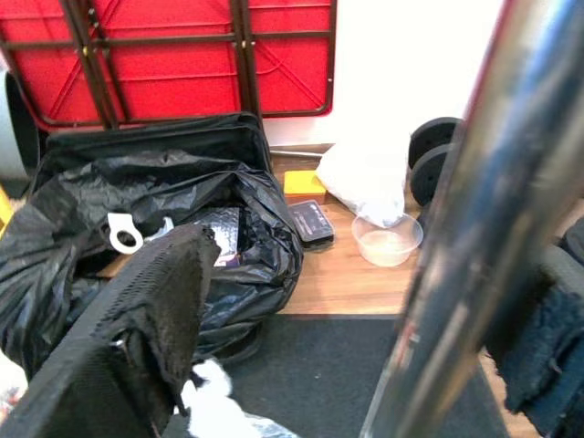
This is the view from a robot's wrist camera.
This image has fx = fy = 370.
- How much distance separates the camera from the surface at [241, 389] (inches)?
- From the viewpoint of this photo, the surface at [241, 389] is 26.3 inches away.
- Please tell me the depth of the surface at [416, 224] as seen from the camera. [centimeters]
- The surface at [416, 224] is at a depth of 96.6 centimeters.
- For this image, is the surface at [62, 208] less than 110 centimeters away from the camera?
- Yes
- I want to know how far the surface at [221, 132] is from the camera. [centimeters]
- The distance between the lens and the surface at [221, 132] is 83.2 centimeters.
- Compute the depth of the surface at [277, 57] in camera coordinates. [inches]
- The camera sees the surface at [277, 57] at a depth of 39.8 inches.
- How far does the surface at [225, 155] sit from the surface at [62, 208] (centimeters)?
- The real-world distance between the surface at [62, 208] and the surface at [225, 155] is approximately 35.0 centimeters.
